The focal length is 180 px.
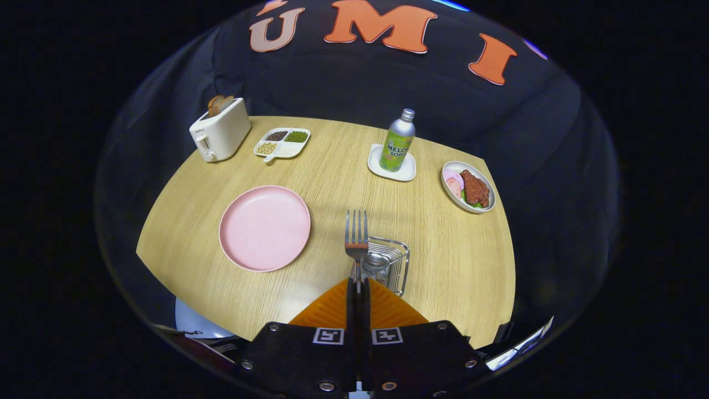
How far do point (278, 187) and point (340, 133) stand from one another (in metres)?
0.314

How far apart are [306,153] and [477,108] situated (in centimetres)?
61.9

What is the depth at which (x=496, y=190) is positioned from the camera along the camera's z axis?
49.4cm

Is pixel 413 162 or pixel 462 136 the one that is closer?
pixel 413 162

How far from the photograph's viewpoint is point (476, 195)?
420 millimetres

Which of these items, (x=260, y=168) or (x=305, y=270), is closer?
(x=305, y=270)

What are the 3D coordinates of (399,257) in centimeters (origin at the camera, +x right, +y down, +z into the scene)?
(7.6, 11.1, 32.7)

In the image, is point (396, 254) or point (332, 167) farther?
point (332, 167)

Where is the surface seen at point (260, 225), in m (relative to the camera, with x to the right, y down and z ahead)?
(-0.205, 0.044, 0.339)

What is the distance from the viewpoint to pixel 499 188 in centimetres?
69.8

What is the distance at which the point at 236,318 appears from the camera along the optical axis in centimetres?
22.0

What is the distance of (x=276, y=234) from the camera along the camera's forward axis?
333 millimetres

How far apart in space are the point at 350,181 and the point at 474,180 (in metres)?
0.357

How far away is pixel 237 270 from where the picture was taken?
0.919 ft

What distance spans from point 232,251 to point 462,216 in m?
0.538

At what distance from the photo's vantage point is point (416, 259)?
34.0 centimetres

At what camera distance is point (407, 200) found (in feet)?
1.389

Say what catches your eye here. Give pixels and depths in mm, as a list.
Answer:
- bench [443, 260]: 342 mm
